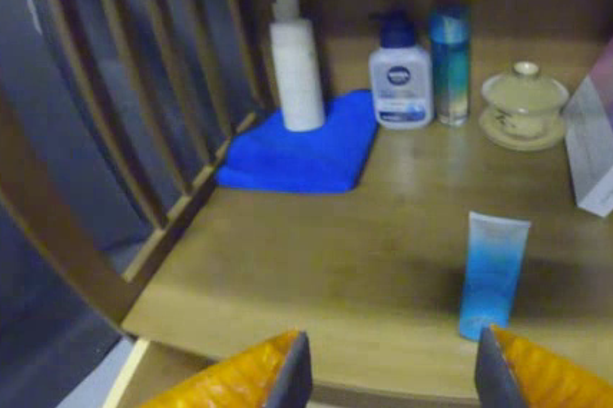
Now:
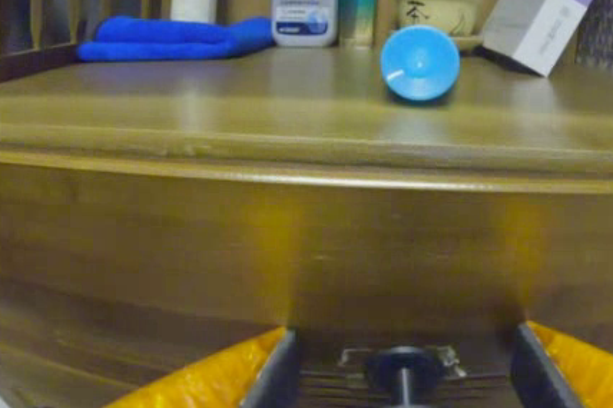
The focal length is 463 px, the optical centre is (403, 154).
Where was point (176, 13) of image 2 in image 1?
[289, 113]
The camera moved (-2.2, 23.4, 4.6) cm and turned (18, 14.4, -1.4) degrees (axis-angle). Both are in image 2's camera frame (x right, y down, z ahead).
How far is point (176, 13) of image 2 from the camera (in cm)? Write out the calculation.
Match in image 1: (289, 113)
Lens distortion: too large to triangulate
Estimated depth ≈ 37.8 cm
